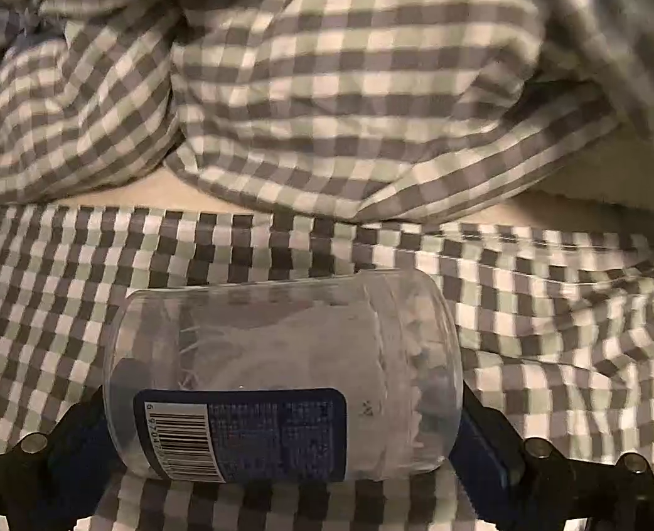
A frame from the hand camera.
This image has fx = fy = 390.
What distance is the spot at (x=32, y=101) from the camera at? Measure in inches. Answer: 6.2 inches
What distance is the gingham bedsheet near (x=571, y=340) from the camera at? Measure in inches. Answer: 5.6 inches
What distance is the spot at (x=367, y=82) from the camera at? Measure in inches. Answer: 5.5 inches
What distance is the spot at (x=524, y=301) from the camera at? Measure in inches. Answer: 6.2 inches
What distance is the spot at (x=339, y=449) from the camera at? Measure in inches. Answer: 3.4 inches
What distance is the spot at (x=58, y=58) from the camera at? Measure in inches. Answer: 6.0 inches
